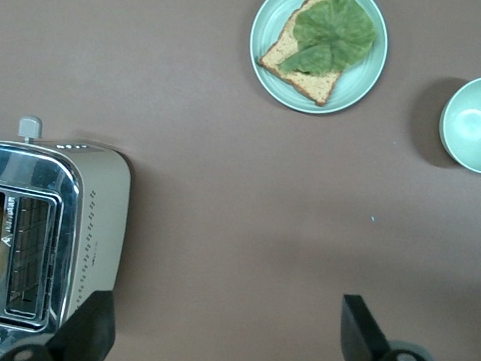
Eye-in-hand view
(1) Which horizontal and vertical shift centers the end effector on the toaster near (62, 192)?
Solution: Move 205 mm left and 12 mm up to align with the toaster near (62, 192).
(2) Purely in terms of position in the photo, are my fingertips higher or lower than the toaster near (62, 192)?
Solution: In the photo, the fingertips appear lower than the toaster near (62, 192).
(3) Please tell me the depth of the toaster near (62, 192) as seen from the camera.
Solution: It's about 434 mm away.
